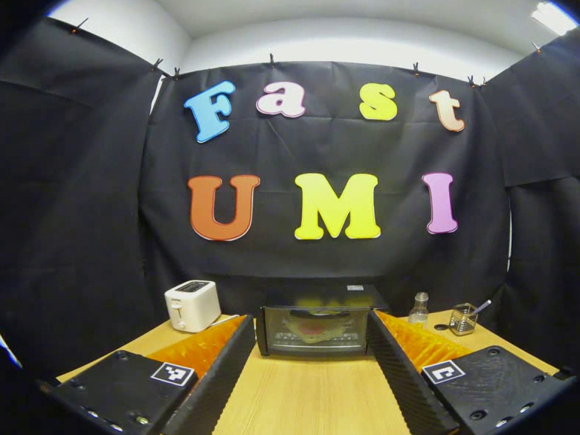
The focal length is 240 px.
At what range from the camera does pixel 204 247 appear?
2.985 ft

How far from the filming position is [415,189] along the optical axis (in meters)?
0.860

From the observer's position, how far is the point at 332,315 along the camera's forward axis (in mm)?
519

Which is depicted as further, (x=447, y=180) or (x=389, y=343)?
(x=447, y=180)

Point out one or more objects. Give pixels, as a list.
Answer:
- table [307,410]

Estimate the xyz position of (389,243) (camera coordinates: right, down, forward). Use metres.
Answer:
(0.379, 0.115, 0.851)

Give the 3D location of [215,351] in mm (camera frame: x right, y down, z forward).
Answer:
(-38, 74, 95)

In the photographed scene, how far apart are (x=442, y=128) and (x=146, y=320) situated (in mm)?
1656

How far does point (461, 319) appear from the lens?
1.671 feet

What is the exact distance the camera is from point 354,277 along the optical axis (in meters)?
0.854

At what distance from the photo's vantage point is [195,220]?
912 millimetres

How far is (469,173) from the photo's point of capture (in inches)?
32.10

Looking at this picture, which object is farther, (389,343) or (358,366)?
(358,366)

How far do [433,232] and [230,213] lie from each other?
0.822 meters

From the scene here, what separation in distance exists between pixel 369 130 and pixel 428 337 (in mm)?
985

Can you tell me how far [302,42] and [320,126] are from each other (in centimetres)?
71.3

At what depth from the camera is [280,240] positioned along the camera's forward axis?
35.22 inches
